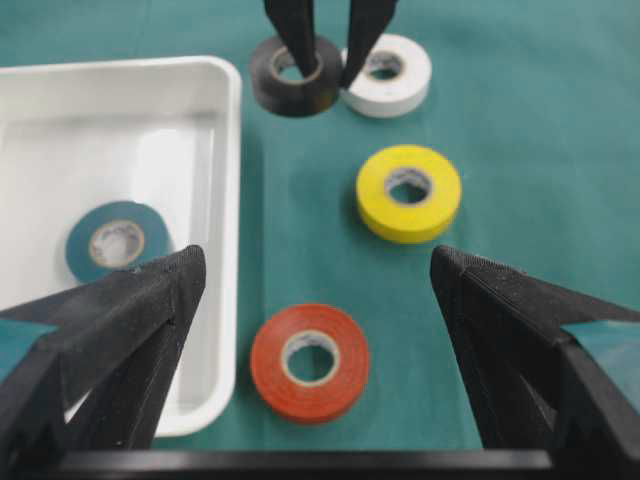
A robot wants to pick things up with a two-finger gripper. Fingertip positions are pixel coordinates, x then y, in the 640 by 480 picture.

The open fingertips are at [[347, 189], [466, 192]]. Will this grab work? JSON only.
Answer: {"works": true}

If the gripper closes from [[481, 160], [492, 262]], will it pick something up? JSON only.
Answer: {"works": false, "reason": "misses"}

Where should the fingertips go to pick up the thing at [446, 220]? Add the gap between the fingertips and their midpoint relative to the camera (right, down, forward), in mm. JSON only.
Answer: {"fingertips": [[346, 188], [467, 207]], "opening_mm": 90, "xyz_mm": [67, -28, 476]}

